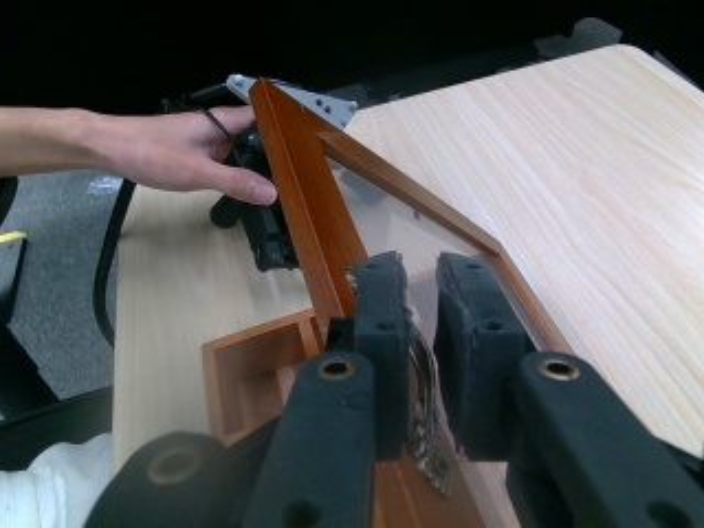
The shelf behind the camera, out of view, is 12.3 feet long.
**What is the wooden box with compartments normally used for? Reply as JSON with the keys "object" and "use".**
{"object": "wooden box with compartments", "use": "storing and organizing small items"}

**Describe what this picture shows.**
A dark gripper is at the clear-paneled lid of a reddish-brown wooden box on a light wood table, while a person's hand reaches in from the left to a black device behind it.

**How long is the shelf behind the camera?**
The shelf behind the camera is 12.3 feet long.

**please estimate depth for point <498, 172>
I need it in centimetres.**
43.8 cm

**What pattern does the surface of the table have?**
Light wood grain

